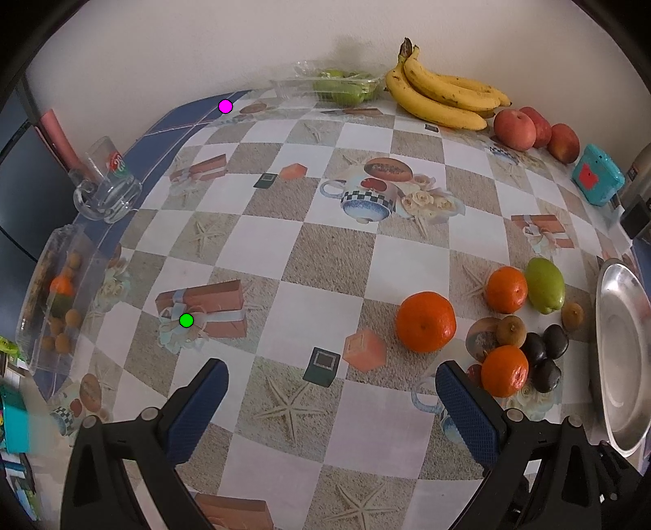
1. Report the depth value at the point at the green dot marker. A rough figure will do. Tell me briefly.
I'd estimate 19cm.
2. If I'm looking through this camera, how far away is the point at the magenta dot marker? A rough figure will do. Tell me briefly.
I'd say 38cm.
